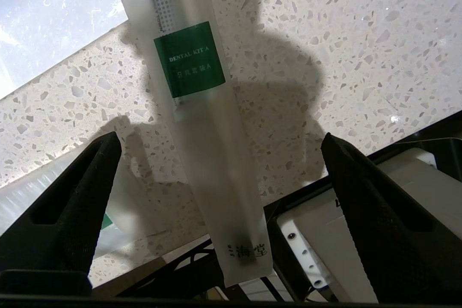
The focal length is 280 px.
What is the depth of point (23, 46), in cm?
13.0
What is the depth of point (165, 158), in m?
0.159
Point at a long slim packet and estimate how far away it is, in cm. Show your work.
Pixel: (205, 141)
Edge pixels: (175, 145), (241, 121)
Apparent size = √((241 − 175)² + (145 − 121)²) = 70 px
Actual size ≈ 3.7 cm
Distance = focal length × actual size ÷ apparent size = 280 × 3.7 ÷ 70 = 14.8 cm
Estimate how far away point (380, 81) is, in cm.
14.6
